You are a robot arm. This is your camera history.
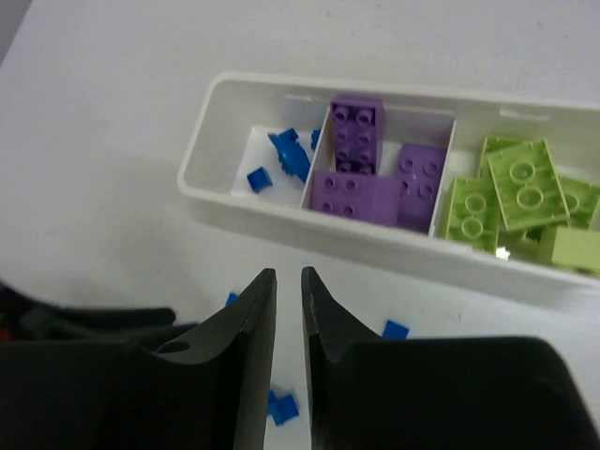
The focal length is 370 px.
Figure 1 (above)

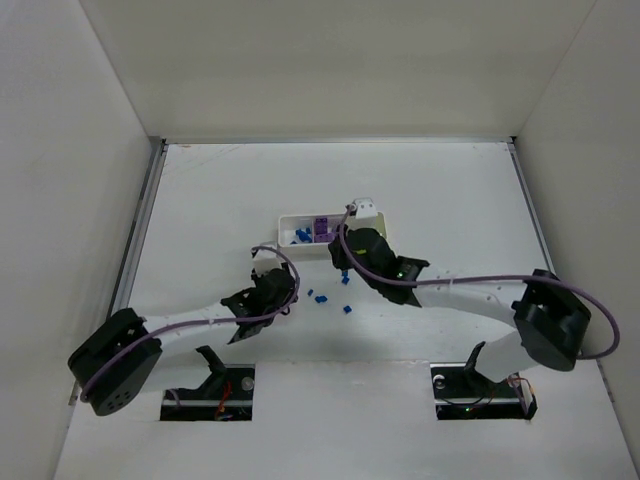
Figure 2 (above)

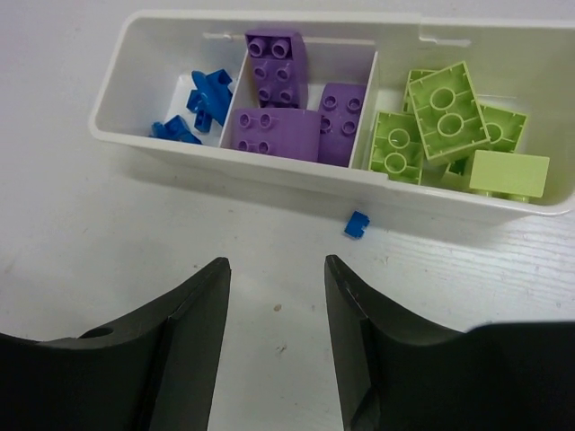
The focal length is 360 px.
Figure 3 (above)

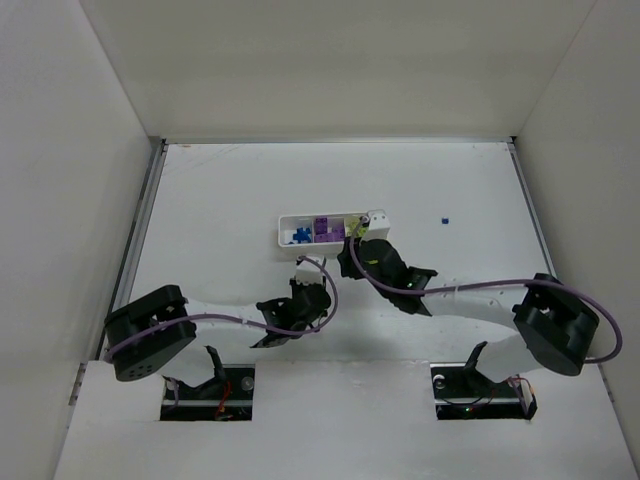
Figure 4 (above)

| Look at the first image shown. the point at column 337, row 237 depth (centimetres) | 28.4 |
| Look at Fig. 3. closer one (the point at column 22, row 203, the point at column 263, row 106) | point at column 263, row 106 |
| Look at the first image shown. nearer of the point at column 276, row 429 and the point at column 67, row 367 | point at column 67, row 367 |
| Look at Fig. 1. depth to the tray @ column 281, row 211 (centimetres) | 23.3 |
